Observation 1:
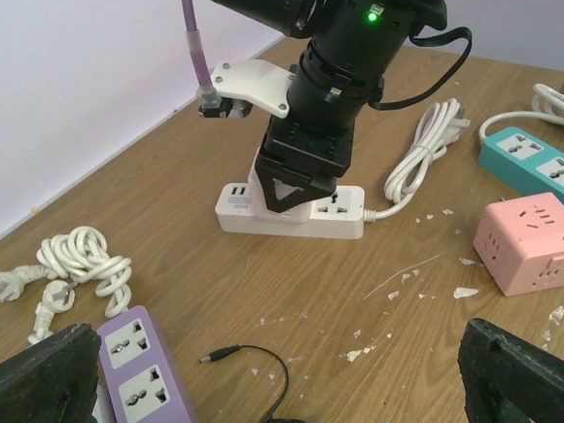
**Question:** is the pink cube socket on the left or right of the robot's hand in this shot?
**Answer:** right

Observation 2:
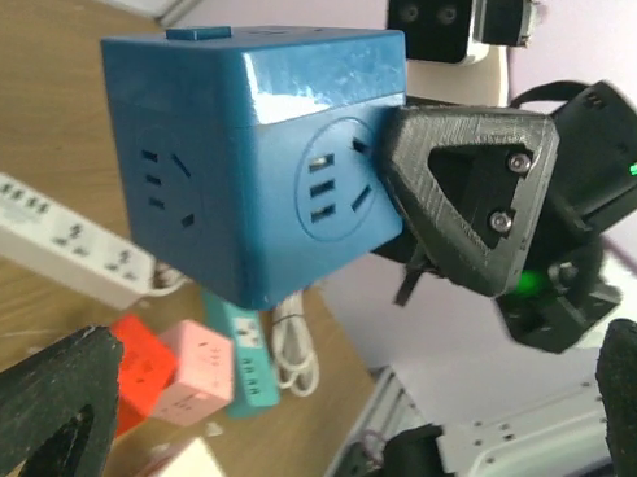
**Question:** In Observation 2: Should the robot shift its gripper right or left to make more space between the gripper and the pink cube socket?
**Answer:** right

